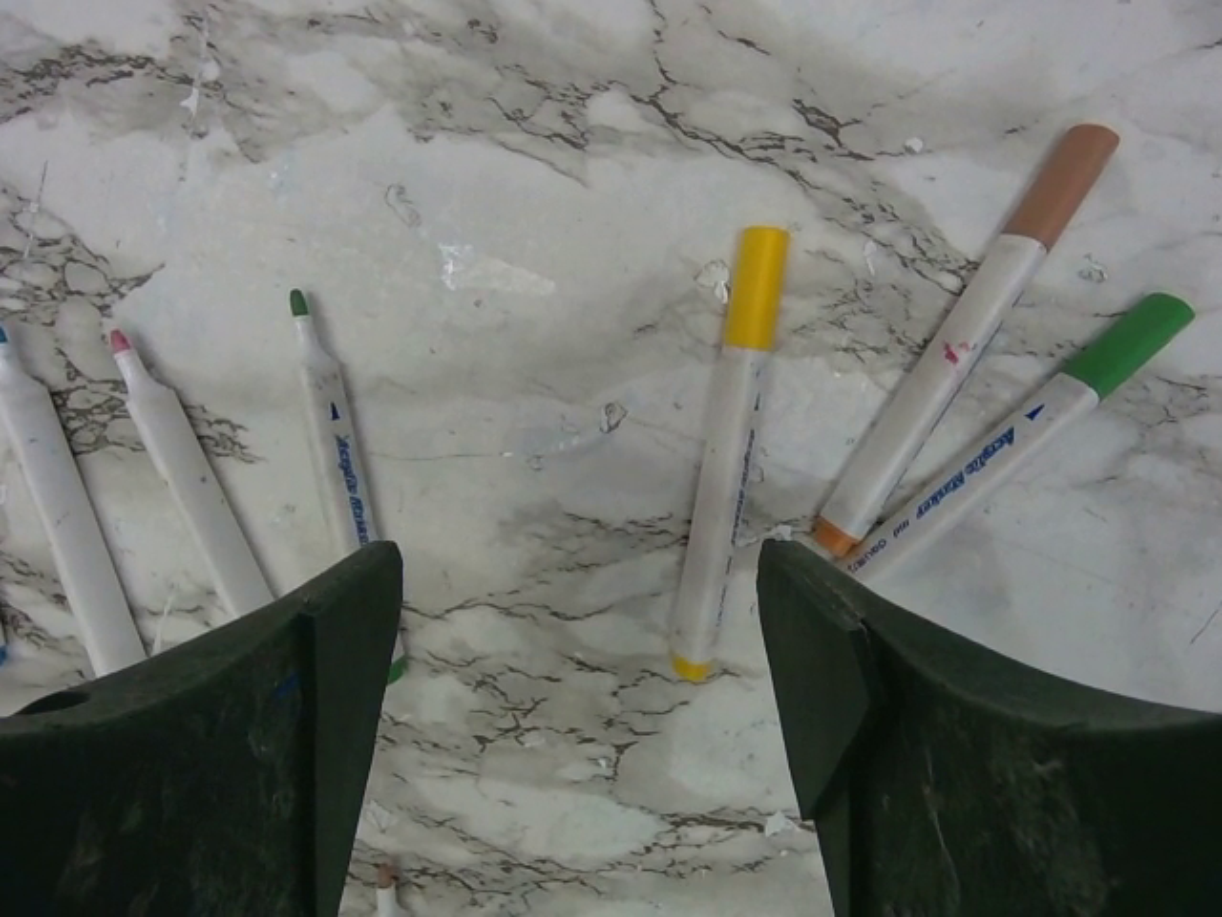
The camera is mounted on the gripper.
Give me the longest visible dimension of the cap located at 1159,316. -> 3 cm
